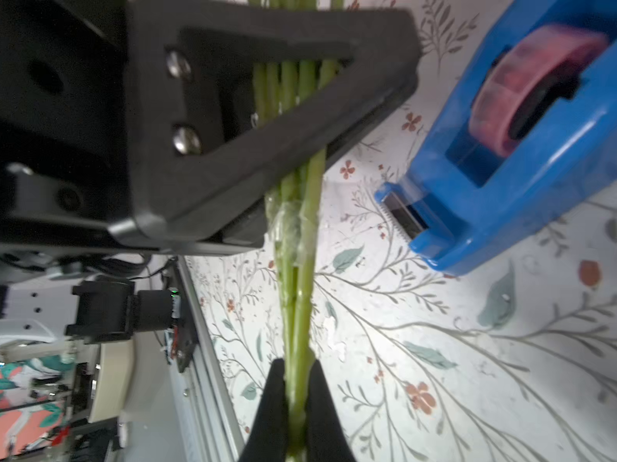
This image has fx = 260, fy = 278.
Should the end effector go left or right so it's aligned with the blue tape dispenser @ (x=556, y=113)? right
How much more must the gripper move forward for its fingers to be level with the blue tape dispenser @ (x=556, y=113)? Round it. 3 centimeters
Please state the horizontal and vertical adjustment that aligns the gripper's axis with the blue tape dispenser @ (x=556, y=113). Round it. right by 8 centimeters, up by 8 centimeters
